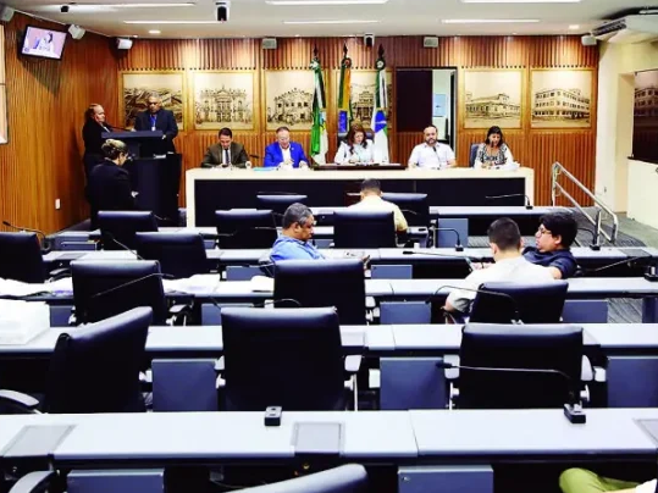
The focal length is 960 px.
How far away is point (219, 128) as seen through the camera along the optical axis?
52.9 feet

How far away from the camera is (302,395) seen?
3.84 m

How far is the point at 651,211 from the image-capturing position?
1304cm

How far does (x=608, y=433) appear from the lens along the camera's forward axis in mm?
3036

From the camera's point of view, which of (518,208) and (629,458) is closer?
(629,458)

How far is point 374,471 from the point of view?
11.4ft

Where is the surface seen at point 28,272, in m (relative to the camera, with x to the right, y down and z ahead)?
(-2.03, 0.18, 6.50)

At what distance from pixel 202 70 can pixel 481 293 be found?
12.3 metres

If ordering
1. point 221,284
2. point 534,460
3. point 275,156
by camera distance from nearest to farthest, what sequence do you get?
point 534,460 → point 221,284 → point 275,156

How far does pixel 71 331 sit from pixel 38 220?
31.5ft

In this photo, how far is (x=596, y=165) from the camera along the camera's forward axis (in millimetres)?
15875

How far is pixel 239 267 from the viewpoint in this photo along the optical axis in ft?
22.5

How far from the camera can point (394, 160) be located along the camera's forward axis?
16078mm

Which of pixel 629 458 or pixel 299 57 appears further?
pixel 299 57

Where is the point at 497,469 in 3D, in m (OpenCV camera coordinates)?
(0.59, 0.78, 3.34)

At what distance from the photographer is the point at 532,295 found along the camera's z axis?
4.58m

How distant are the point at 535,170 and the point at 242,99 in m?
5.06

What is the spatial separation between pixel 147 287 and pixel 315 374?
1.58 metres

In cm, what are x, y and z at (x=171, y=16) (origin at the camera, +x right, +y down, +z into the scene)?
(-204, -299, 1246)

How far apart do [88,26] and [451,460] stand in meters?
12.2

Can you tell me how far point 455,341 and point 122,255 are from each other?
3.38 m

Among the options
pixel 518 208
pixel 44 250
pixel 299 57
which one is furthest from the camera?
pixel 299 57

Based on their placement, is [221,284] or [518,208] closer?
[221,284]
